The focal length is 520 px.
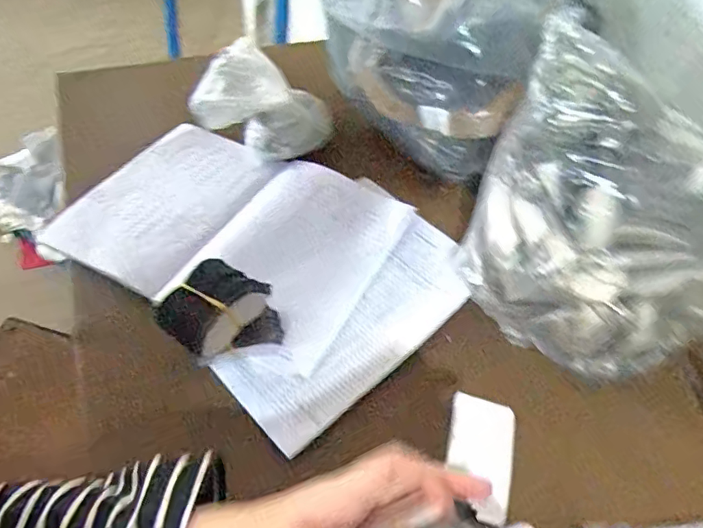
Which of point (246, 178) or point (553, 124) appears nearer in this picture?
point (553, 124)

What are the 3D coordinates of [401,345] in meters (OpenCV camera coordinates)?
(0.047, 0.077, 0.504)

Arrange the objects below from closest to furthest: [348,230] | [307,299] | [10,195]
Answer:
[307,299] → [348,230] → [10,195]

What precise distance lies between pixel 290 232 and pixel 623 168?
325mm

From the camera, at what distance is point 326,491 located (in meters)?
0.31

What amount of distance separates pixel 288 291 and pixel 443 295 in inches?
6.24

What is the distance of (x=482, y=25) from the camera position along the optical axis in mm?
551

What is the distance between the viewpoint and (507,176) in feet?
1.60

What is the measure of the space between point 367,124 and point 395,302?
24.6cm

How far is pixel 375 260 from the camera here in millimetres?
570

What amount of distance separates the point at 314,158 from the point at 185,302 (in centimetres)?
28.7

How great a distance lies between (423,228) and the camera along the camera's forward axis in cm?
59.9

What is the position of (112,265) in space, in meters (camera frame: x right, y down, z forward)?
(-0.243, 0.002, 0.522)

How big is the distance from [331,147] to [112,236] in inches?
11.00

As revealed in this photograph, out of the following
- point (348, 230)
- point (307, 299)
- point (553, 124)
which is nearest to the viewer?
point (553, 124)

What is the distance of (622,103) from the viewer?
434 mm

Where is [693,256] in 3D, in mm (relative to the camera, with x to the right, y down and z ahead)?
(276, -7, 435)

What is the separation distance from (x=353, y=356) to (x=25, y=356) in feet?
1.61

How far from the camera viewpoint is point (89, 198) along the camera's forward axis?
596mm

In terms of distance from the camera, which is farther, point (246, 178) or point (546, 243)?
point (246, 178)

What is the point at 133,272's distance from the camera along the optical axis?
0.52 m

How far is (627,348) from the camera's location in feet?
1.44

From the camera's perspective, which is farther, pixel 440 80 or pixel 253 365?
pixel 440 80
